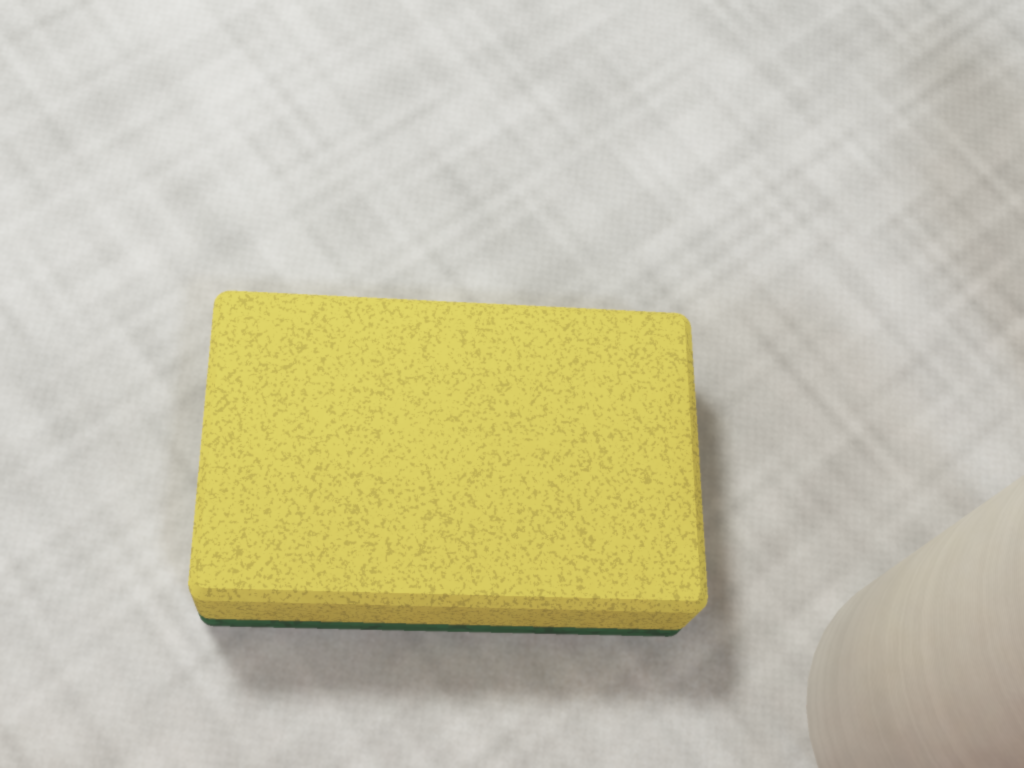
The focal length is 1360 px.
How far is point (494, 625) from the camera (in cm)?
28.6
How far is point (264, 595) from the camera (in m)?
0.264
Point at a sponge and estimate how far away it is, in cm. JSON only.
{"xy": [447, 468], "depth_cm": 27.7}
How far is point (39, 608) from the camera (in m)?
0.281
